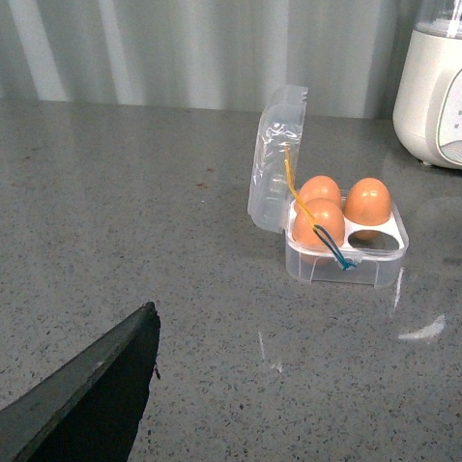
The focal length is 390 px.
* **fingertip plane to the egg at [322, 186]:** 9 in
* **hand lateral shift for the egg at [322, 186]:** Right 1 in
